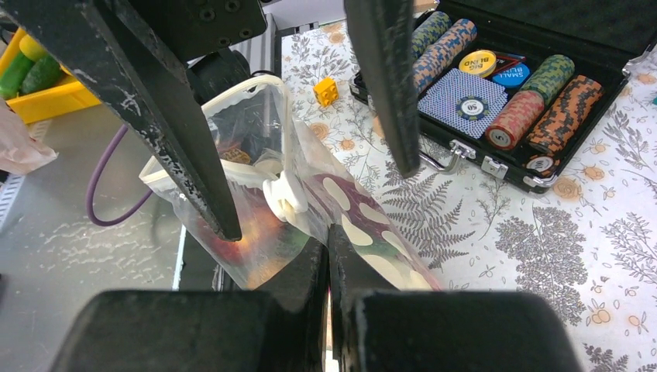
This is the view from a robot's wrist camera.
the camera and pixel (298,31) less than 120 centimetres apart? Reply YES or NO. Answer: YES
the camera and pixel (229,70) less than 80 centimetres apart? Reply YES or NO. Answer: YES
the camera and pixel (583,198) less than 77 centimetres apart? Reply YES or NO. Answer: YES
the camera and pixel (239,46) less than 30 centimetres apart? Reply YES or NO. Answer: NO
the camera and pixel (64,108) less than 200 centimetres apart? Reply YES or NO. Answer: YES
